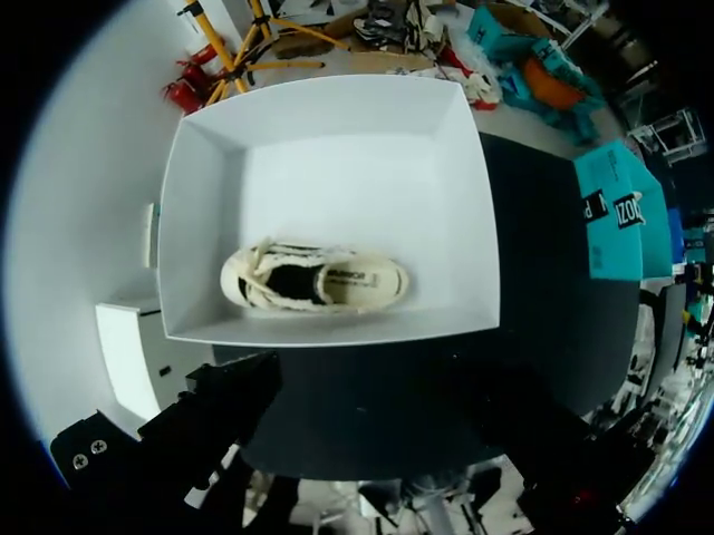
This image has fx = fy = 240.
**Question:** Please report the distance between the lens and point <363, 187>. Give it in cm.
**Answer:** 34.2 cm

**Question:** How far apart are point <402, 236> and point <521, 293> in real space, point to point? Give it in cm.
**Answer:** 23.9 cm

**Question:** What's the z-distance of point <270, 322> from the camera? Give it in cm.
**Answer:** 30.2 cm

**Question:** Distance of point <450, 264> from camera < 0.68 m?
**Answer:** yes

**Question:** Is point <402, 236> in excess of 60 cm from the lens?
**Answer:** no

